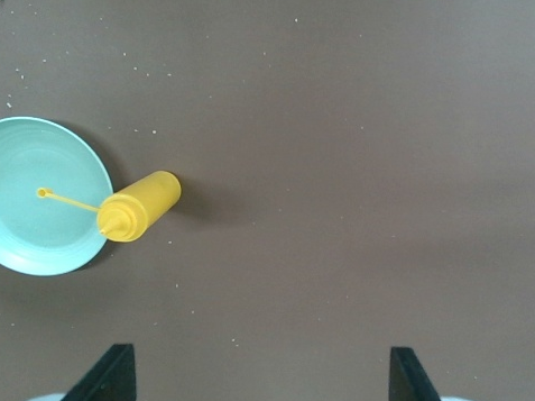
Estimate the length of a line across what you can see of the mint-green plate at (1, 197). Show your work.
True size ≈ 19.5 cm
Edges: (18, 270), (41, 119)
Apparent size = √((41 - 18)² + (270 - 119)²) = 153 px
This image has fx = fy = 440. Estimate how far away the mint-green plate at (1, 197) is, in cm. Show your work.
Distance from the camera = focal length · true size / apparent size = 440 · 19.5 / 153 = 56.1 cm
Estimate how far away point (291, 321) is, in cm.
58.7
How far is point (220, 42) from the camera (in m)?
0.509
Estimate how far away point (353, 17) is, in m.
0.502
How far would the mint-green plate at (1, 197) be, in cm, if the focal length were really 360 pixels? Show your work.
Distance from the camera = focal length · true size / apparent size = 360 · 19.5 / 153 = 45.9 cm
